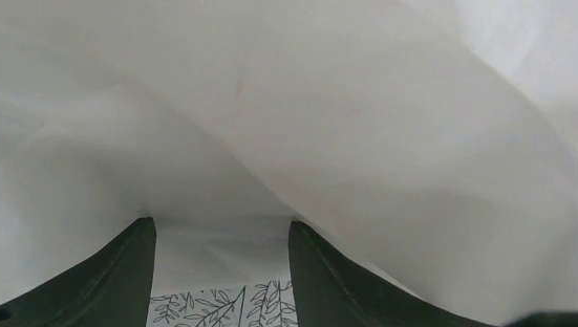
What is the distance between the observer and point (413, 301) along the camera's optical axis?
0.087 meters

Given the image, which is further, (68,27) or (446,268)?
(446,268)

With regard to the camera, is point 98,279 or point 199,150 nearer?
point 98,279

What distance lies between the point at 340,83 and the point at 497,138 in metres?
0.049

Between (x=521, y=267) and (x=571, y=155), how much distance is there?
39mm

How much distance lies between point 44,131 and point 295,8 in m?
0.090

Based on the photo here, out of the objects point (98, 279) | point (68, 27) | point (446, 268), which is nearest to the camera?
point (98, 279)

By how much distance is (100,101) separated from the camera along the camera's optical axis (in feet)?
0.452

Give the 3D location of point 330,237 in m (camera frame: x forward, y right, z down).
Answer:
(0.157, 0.014, 0.025)

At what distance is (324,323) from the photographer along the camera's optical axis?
9.5 centimetres

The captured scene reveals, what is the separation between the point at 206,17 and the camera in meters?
0.132

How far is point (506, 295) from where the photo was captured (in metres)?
0.157

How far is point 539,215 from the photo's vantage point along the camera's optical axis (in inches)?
5.84

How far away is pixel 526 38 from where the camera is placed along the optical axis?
0.133 meters

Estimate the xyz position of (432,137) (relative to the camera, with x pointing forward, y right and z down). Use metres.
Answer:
(0.141, 0.042, -0.008)

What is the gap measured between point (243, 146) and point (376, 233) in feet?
0.171

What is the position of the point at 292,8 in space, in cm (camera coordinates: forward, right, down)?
(13.2, 0.0, -4.5)

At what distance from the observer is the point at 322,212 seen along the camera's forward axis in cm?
15.2

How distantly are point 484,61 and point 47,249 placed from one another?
15.7cm

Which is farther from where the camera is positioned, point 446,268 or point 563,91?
point 446,268

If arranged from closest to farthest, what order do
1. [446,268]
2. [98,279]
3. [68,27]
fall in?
[98,279] → [68,27] → [446,268]

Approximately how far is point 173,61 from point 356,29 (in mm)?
55

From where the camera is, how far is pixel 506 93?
0.137 metres
